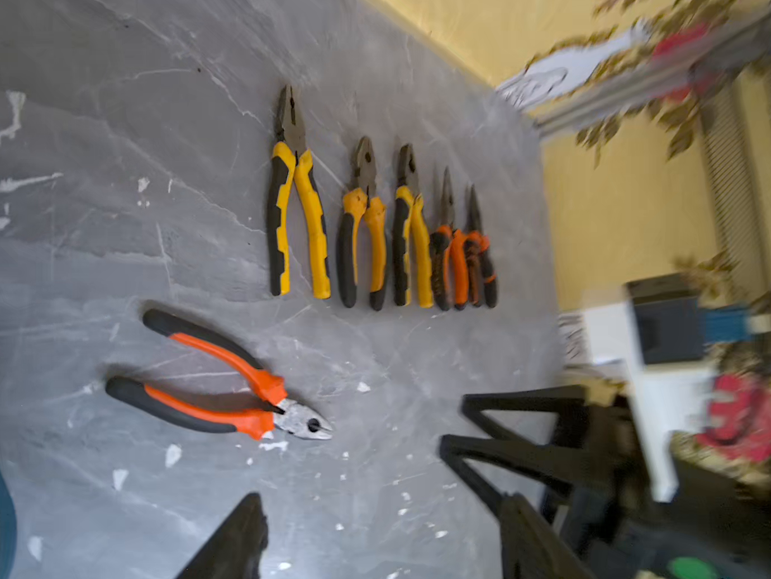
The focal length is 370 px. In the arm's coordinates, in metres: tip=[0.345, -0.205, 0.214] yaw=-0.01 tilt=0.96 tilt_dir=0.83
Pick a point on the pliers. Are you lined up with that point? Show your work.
Pliers: at (295, 418)
Where the gripper would land if it went straight down: (159, 431)
Offset right in the picture: about 0.095 m
Offset up in the picture: about 0.002 m
Picture right, in the arm's axes = (cos(yaw), sin(yaw)) = (cos(-0.01), sin(-0.01)) = (1.000, -0.010)
Picture up, in the arm's axes = (-sin(yaw), cos(yaw)) = (0.010, 1.000)
Move = offset right * picture right + offset up * picture up = 0.095 * (1.000, -0.010) + 0.002 * (0.010, 1.000) = (0.095, 0.001) m
New position = tip + move = (0.345, -0.205) + (0.095, 0.001) = (0.440, -0.204) m
Length of the move = sqrt(0.095^2 + 0.001^2) = 0.095 m
Lined up (within 0.02 m)? 0.095 >= 0.02, so no
